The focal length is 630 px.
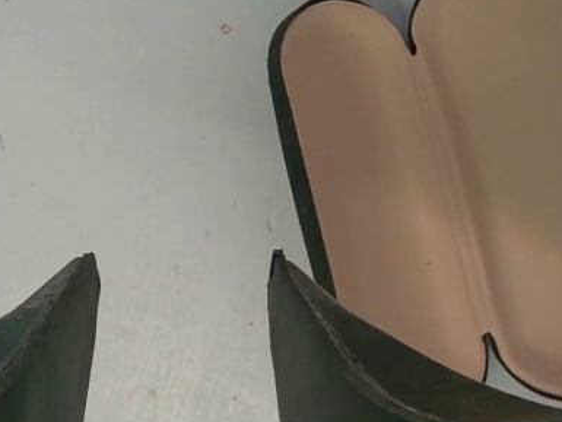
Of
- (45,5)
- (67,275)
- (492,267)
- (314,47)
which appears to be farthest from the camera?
(45,5)

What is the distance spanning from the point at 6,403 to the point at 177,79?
21.5 cm

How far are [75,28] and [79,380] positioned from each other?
20.0cm

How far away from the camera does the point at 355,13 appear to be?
24.1 cm

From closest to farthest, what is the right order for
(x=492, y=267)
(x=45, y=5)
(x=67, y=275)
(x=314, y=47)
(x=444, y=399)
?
(x=444, y=399), (x=67, y=275), (x=314, y=47), (x=492, y=267), (x=45, y=5)

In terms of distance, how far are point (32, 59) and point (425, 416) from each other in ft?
0.856

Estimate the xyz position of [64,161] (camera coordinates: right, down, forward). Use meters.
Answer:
(-0.098, -0.023, 0.275)

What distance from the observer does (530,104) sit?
22.8 centimetres

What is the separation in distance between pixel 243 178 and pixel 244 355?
0.248 ft

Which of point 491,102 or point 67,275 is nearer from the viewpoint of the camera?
point 67,275

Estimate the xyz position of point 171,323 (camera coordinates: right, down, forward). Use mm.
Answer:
(-49, 49, 274)

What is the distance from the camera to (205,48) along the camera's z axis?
0.876 feet

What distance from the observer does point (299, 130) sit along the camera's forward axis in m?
0.221

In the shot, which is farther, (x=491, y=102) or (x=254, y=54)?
(x=254, y=54)

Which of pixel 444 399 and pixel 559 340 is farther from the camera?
pixel 559 340

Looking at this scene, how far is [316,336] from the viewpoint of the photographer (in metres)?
0.099

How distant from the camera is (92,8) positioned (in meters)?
0.271

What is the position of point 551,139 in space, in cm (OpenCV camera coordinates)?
(8.9, -2.4, 22.6)

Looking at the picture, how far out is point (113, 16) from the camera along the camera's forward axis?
0.270 meters

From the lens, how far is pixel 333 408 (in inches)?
3.39

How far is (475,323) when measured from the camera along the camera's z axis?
0.847 feet

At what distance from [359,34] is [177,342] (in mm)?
148

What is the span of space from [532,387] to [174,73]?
0.184 metres
